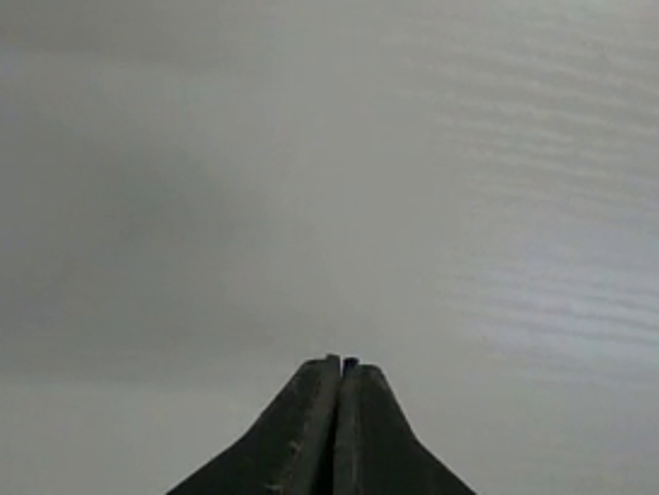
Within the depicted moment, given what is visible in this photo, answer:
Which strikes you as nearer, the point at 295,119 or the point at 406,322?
the point at 295,119

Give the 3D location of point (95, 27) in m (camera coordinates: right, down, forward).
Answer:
(-0.047, -0.044, 0.194)

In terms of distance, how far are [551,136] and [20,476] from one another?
0.155 metres

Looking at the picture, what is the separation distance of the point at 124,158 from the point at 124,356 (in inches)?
1.95

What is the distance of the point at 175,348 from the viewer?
22.5cm

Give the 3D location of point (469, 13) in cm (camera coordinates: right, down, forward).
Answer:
(2.9, -4.8, 19.2)

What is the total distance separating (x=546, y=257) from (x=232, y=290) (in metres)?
0.072

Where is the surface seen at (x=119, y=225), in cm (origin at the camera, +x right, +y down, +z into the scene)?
(-4.6, -0.5, 21.2)

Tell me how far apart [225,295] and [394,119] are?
2.22 inches

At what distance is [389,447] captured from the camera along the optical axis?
10.2cm

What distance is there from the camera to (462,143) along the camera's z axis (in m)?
0.204

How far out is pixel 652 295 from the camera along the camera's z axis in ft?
0.718

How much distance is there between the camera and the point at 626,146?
8.02 inches

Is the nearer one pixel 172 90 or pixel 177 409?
pixel 172 90

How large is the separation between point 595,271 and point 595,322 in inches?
0.53

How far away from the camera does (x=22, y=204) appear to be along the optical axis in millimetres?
210

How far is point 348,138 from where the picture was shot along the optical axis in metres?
0.204

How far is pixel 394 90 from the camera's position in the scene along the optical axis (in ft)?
0.653

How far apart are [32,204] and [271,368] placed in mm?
66

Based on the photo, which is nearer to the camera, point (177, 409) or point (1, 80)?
point (1, 80)

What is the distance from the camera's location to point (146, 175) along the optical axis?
0.679 ft
